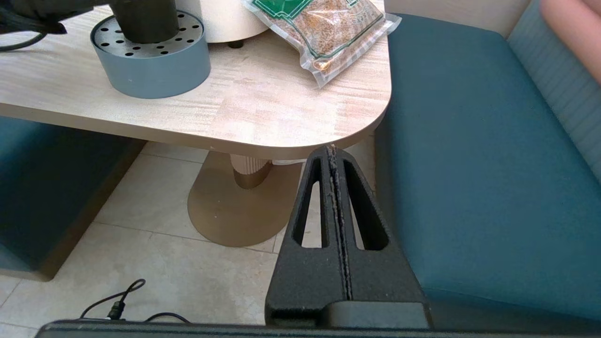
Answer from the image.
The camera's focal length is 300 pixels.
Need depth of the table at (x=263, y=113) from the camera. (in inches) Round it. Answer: Somewhere near 14 inches.
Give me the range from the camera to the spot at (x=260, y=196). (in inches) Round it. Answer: Its depth is about 43 inches.
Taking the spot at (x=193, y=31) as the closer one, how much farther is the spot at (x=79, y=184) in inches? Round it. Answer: About 21 inches further away.
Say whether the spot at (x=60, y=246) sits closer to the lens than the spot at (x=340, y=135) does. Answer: no
